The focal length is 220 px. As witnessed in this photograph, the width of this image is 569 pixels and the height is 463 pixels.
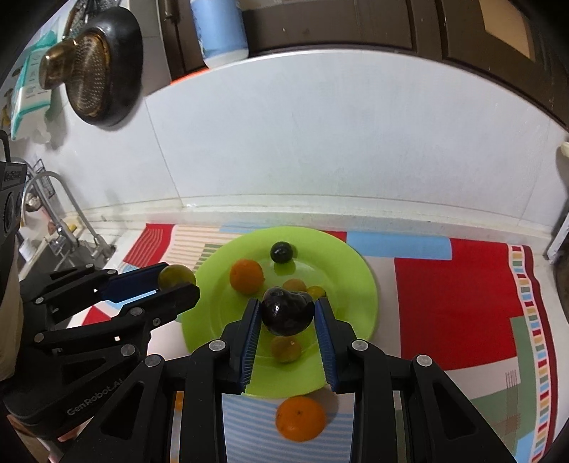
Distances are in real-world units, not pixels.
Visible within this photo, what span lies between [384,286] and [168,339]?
0.879 ft

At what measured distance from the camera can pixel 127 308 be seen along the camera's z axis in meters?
0.091

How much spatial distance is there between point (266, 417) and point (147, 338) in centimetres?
13.9

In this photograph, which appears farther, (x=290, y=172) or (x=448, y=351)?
(x=290, y=172)

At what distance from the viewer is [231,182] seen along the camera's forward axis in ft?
1.008

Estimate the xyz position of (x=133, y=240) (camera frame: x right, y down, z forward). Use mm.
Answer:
(-322, 14, 387)

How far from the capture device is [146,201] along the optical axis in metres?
0.374

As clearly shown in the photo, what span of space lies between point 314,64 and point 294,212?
19.2 cm

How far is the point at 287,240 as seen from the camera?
11.54 inches

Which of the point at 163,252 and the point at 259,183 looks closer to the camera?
the point at 259,183

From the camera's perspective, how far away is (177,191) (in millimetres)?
340

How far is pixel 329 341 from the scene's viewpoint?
0.257 feet

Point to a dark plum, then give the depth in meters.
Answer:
(287, 313), 0.105 meters

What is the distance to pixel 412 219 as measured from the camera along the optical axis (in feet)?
0.845

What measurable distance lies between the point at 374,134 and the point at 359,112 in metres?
0.031

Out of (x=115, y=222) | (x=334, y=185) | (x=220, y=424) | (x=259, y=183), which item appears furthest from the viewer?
(x=115, y=222)

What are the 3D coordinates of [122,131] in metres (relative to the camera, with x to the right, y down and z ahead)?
(-0.276, -0.176, 0.272)

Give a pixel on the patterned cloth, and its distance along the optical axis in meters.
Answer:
(445, 296), 0.204 meters

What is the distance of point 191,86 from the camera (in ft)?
0.705
